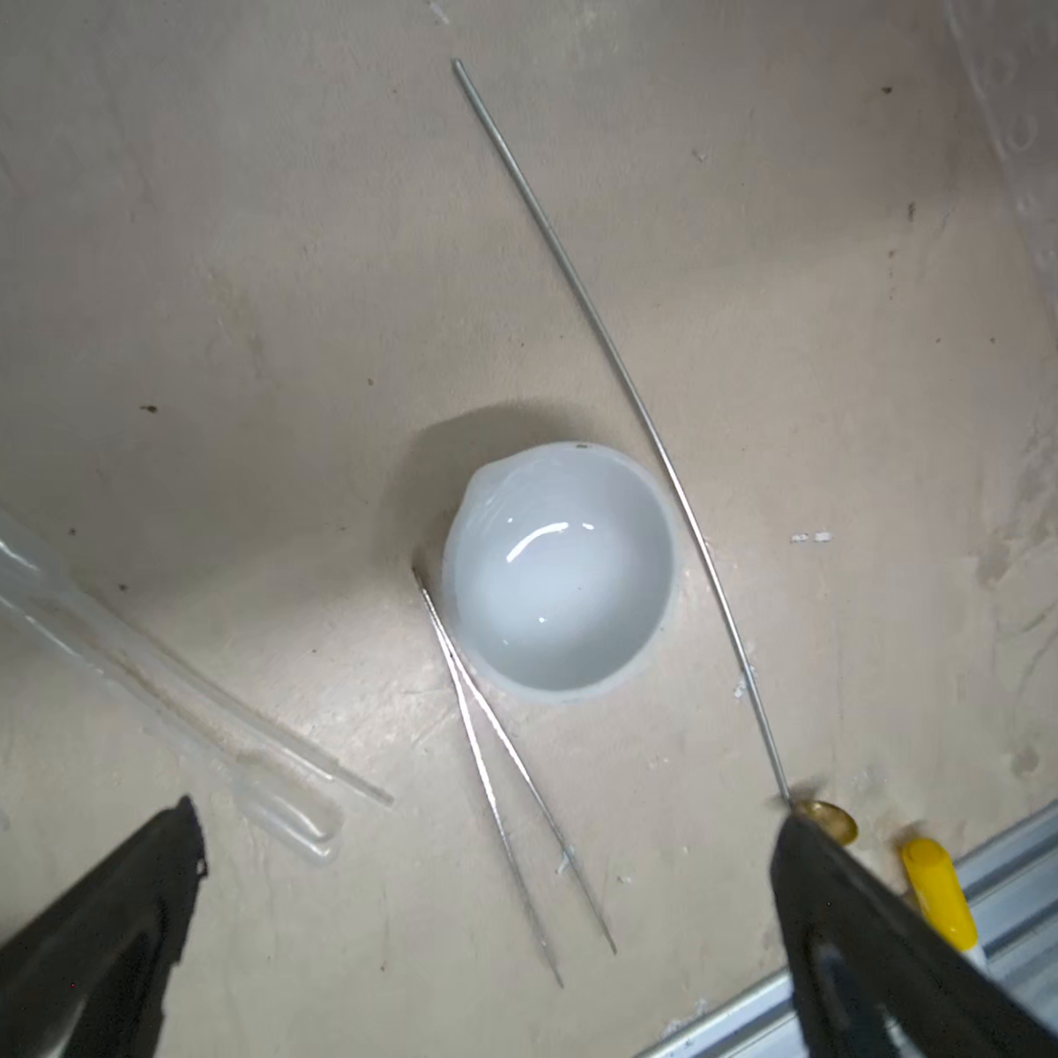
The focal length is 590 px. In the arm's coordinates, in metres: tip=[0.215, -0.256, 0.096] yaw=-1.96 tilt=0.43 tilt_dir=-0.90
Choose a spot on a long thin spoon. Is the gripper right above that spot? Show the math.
Long thin spoon: at (627, 383)
Spot straight below the gripper: (417, 670)
Gap right in the image ≈ 0.062 m
Gap up in the image ≈ 0.078 m
Image right, in the arm's axes = (cos(yaw), sin(yaw)) = (cos(-1.96), sin(-1.96)) = (-0.379, -0.925)
Image up, in the arm's axes = (-sin(yaw), cos(yaw)) = (0.925, -0.379)
Move = gap right × image right + gap up × image up = 0.062 × (-0.379, -0.925) + 0.078 × (0.925, -0.379) = (0.049, -0.087) m
Goal = tip + move = (0.215, -0.256) + (0.049, -0.087) = (0.264, -0.343) m
Distance to move = √(0.049² + (-0.087)²) = 0.100 m
Lined up (within 0.02 m)? 0.100 ≥ 0.02, so no
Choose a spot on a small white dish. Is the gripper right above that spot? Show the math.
Small white dish: at (557, 571)
Spot straight below the gripper: (417, 670)
Gap right in the image ≈ 0.037 m
Gap up in the image ≈ 0.028 m
Image right, in the arm's axes = (cos(yaw), sin(yaw)) = (cos(-1.96), sin(-1.96)) = (-0.379, -0.925)
Image up, in the arm's axes = (-sin(yaw), cos(yaw)) = (0.925, -0.379)
Move = gap right × image right + gap up × image up = 0.037 × (-0.379, -0.925) + 0.028 × (0.925, -0.379) = (0.012, -0.045) m
Goal = tip + move = (0.215, -0.256) + (0.012, -0.045) = (0.227, -0.301) m
Distance to move = √(0.012² + (-0.045)²) = 0.047 m
Lined up (within 0.02 m)? 0.047 ≥ 0.02, so no
